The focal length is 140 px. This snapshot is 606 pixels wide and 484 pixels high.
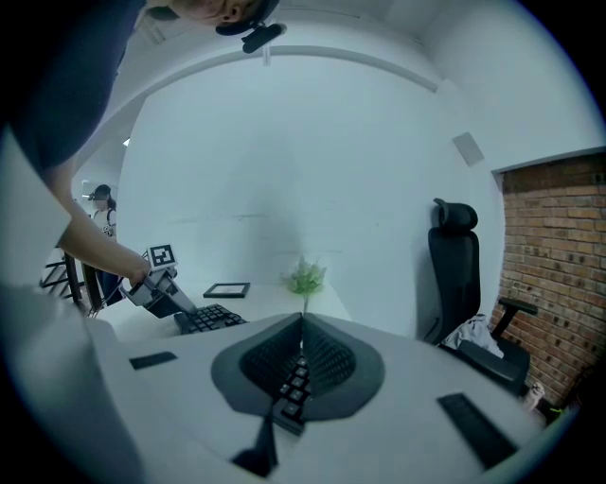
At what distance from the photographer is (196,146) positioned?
508mm

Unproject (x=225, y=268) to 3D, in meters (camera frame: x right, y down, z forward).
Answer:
(-0.344, 0.117, 0.559)

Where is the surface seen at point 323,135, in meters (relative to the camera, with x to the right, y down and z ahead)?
(0.077, -0.473, 0.547)

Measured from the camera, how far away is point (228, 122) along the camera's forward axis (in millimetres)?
511

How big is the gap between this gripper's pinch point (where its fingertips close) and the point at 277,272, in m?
0.486

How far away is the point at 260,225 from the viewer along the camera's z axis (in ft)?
1.829

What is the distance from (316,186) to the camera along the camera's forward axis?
1.842ft

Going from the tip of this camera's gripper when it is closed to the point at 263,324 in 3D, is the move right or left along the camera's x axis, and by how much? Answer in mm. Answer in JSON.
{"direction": "left", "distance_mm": 24}

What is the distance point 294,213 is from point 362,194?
0.301 meters

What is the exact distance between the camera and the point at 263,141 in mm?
532

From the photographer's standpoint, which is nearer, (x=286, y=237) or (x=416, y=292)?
(x=286, y=237)

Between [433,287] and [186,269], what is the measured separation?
1.300m

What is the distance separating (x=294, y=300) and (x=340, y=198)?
0.432 meters

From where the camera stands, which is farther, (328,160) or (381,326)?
(381,326)

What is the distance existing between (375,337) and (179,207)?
80.5 centimetres

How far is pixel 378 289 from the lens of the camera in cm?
61.3

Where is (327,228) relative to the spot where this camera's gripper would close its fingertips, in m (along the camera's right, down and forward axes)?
(0.093, -0.108, 0.469)

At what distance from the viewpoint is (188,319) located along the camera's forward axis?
23.9 centimetres

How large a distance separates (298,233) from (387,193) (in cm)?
44.6

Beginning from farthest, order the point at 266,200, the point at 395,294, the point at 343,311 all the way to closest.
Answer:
1. the point at 395,294
2. the point at 266,200
3. the point at 343,311

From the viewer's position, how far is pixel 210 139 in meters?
0.511

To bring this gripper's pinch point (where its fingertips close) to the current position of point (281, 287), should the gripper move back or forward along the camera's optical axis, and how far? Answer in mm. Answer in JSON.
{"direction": "forward", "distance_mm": 443}

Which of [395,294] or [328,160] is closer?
[328,160]

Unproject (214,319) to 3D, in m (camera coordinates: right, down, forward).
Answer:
(-0.200, 0.169, 0.258)

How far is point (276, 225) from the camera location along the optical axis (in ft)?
1.842

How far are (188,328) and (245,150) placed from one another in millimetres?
653

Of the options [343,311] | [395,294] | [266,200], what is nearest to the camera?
[343,311]
